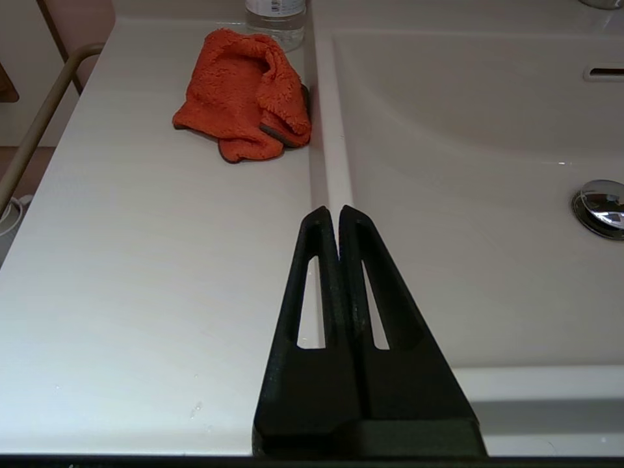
The nearer to the camera, of pixel [163, 207] and pixel [143, 339], is pixel [143, 339].
The nearer to the camera, of the orange-red towel seen at [245, 97] and pixel [109, 55], is the orange-red towel seen at [245, 97].
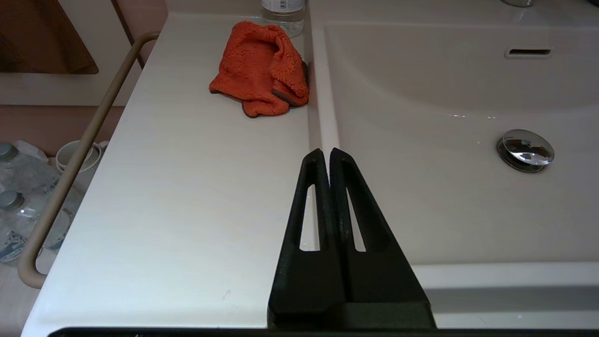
The nearer to the camera, of pixel [79, 243] and the towel seen at [261, 68], is pixel [79, 243].
The nearer to the camera, of pixel [115, 191] and pixel [20, 110], is pixel [115, 191].
